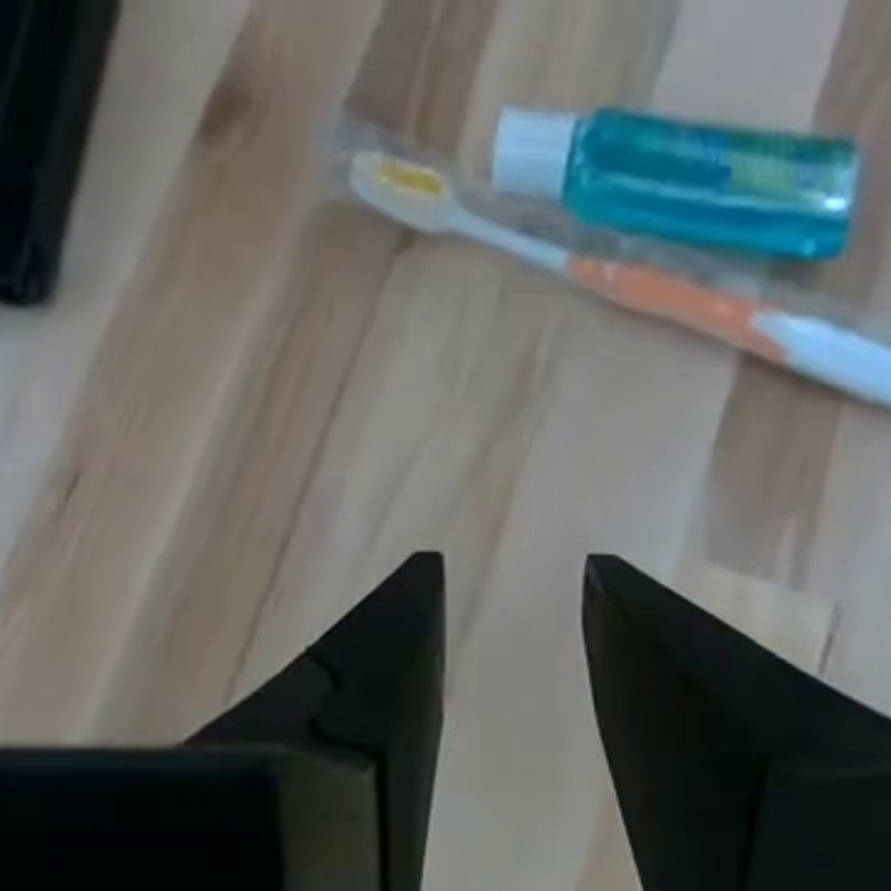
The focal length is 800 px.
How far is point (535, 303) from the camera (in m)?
0.220
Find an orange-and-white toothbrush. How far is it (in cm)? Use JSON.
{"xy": [402, 186], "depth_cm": 23.0}
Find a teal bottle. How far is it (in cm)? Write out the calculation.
Position in the image: (694, 184)
Edge pixels: (496, 156), (854, 203)
Size in pixels = √((854 - 496)² + (203 - 156)²) = 361 px
Real size ≈ 9.0 cm
Distance = focal length × real size / size in pixels = 800 × 9.0 / 361 = 19.9 cm
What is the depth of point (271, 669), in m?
0.210
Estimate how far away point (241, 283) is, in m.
0.235
